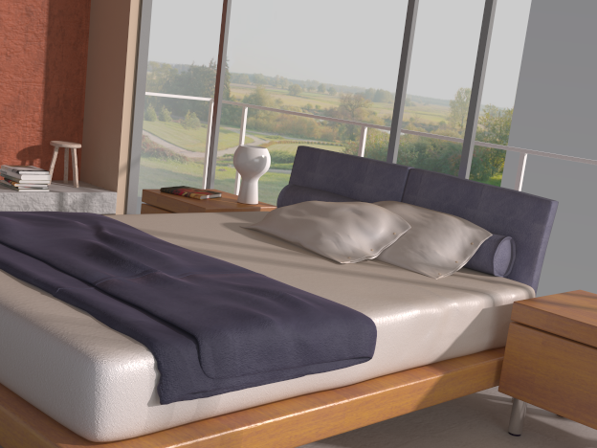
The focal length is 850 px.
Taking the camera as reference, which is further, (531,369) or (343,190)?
(343,190)

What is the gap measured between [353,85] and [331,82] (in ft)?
2.03

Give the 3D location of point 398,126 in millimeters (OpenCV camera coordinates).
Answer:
(583, -564, 4954)

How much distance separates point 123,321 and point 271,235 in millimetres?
1758

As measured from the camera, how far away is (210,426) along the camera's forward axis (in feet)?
8.08

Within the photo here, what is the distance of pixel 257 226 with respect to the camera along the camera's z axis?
418 cm

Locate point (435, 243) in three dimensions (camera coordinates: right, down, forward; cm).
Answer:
(62, 9, 380)

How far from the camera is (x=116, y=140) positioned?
6895mm

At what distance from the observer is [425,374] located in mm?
3143

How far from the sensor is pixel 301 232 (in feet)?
12.9

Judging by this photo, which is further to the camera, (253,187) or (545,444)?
(253,187)

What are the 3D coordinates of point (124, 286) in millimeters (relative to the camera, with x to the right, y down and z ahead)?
(-560, 203, 2758)

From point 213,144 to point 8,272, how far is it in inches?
135

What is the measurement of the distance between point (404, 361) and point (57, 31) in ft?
16.1

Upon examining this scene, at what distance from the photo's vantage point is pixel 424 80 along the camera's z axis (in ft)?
78.3

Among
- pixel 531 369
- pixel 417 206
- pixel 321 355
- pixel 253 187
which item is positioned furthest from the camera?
pixel 253 187

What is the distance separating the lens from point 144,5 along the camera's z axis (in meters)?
6.74

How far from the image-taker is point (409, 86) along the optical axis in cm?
2387

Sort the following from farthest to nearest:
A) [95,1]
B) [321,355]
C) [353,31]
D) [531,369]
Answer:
[353,31], [95,1], [531,369], [321,355]

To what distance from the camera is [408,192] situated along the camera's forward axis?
4.36 m

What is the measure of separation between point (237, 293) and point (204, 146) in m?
21.2

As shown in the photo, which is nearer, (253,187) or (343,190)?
(343,190)

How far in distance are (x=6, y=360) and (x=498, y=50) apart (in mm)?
22939
